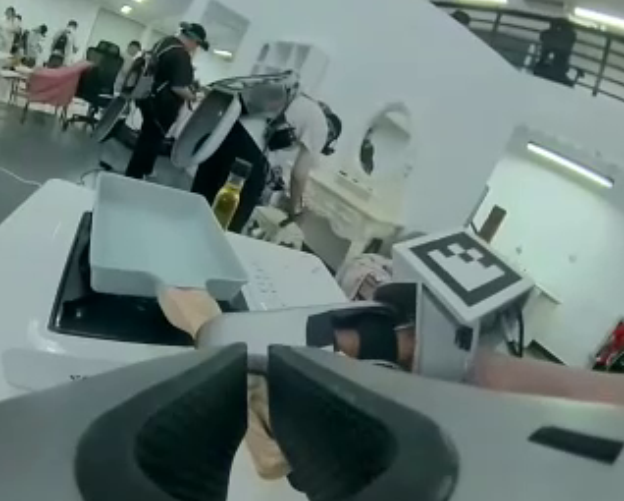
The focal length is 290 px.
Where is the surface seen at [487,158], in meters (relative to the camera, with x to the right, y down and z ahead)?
(1.199, -0.578, 1.841)

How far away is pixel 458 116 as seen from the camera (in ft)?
6.28

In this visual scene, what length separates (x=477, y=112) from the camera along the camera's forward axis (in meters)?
1.83

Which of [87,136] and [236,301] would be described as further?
[87,136]

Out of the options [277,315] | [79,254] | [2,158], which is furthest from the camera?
[2,158]

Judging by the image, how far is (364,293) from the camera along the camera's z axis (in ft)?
5.87

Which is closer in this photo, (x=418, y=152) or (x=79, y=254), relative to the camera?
(x=79, y=254)

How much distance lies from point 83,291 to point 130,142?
356.2 centimetres

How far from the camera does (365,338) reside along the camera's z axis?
16.4 cm

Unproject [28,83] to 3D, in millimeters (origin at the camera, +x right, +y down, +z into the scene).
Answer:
(-2850, -1632, 1854)

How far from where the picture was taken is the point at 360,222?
196.6cm

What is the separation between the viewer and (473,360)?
5.50 inches

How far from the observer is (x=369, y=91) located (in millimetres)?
2308

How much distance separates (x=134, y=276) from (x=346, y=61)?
2874 millimetres

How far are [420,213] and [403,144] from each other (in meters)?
0.55

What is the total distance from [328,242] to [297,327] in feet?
7.37

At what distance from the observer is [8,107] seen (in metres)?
2.20
